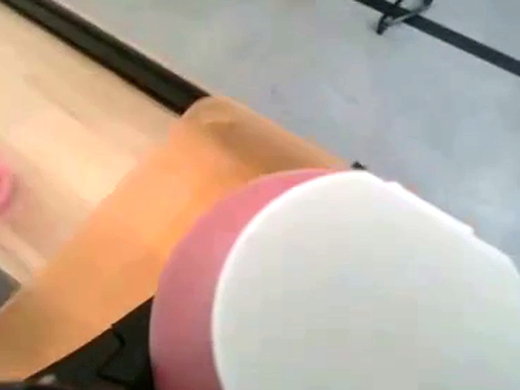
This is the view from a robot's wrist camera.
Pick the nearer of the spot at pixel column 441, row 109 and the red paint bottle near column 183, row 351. red paint bottle near column 183, row 351
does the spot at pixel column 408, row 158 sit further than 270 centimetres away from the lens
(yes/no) No.
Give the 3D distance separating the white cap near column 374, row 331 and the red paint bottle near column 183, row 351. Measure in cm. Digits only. 2.6
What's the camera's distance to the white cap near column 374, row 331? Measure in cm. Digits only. 5.5
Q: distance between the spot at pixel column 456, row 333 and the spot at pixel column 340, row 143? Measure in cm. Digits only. 135.4
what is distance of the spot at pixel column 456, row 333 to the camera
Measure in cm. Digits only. 5.5
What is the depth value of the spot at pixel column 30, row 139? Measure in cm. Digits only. 35.5
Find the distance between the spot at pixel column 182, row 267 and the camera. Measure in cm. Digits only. 7.4
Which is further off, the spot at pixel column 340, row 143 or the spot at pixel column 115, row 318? spot at pixel column 340, row 143
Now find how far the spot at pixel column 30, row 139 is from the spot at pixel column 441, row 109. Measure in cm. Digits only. 134.1
